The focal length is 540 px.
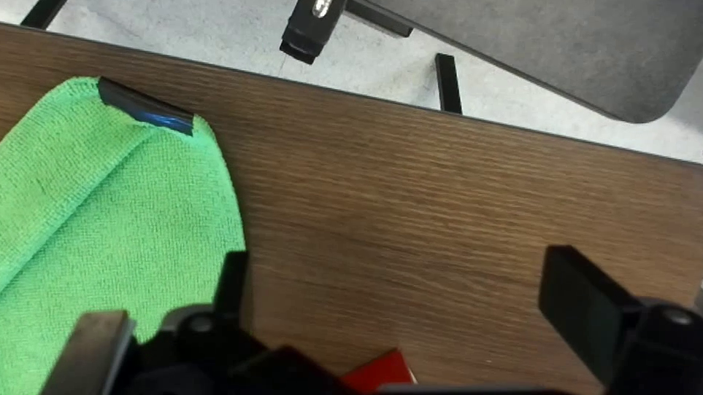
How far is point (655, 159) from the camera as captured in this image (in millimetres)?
297

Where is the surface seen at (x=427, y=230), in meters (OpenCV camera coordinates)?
(0.041, 0.018, 0.298)

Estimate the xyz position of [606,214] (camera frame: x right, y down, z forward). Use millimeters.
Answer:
(138, 10, 304)

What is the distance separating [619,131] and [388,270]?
0.892m

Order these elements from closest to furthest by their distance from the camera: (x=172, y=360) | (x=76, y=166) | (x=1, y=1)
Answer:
(x=172, y=360) < (x=76, y=166) < (x=1, y=1)

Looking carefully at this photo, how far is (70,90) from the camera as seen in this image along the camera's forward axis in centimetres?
24.6

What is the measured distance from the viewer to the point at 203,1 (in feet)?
3.039

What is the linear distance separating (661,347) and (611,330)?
1.18 inches

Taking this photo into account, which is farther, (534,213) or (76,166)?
(534,213)

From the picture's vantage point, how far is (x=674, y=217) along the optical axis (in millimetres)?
306

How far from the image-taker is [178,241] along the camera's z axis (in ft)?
0.928

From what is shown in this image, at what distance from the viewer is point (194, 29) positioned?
0.938m

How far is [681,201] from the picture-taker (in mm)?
304

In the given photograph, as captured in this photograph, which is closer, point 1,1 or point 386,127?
point 386,127

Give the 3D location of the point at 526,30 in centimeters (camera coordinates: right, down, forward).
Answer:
(8.1, -7.8, 26.0)

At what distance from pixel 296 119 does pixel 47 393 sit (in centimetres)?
20.5

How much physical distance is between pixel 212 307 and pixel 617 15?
0.235m

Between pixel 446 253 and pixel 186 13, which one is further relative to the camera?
pixel 186 13

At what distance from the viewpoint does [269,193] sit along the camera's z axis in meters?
0.285

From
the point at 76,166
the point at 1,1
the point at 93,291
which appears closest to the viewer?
the point at 76,166

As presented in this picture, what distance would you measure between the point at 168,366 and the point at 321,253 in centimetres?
19.1

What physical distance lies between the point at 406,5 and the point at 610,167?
0.140 meters

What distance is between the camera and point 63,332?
28.8cm
